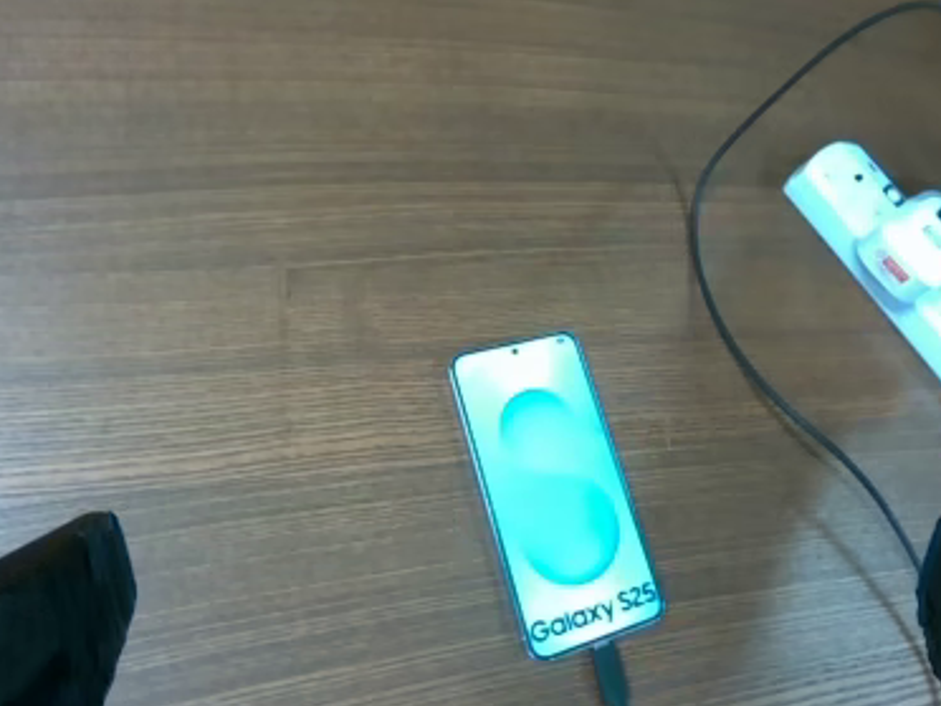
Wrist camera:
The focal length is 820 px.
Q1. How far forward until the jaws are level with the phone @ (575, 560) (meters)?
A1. 0.215 m in the pointing direction.

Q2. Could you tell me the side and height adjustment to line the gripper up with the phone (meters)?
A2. Correction is 0.019 m to the right and 0.221 m down.

